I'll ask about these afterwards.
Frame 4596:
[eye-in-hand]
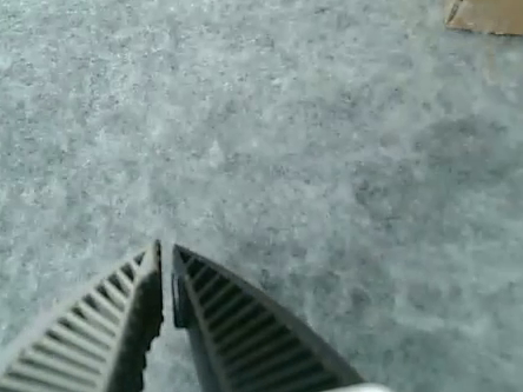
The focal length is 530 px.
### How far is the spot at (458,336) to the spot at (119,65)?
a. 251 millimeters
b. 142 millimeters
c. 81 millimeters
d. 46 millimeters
b

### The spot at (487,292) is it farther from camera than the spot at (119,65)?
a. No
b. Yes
a

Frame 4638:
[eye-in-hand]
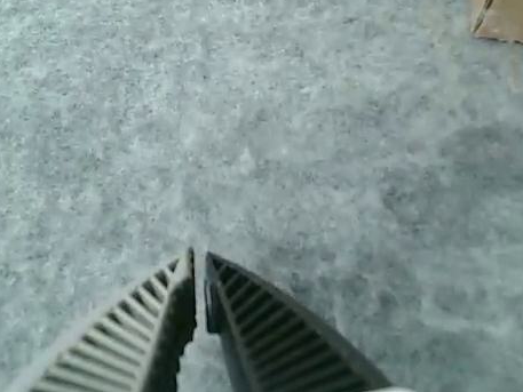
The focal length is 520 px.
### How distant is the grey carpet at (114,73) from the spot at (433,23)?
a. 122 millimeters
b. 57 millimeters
a

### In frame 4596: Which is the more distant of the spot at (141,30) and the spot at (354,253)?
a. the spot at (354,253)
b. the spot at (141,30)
b

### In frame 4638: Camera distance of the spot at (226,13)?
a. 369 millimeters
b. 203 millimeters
b

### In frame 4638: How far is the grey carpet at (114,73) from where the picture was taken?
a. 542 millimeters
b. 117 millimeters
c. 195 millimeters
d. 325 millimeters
c

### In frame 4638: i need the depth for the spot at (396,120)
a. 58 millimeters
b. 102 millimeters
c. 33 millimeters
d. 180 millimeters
d

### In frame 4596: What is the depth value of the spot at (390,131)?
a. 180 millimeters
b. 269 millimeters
a

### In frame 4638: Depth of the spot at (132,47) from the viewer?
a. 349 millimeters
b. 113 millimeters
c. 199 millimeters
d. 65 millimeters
c

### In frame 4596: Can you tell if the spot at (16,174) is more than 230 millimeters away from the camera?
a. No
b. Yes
a

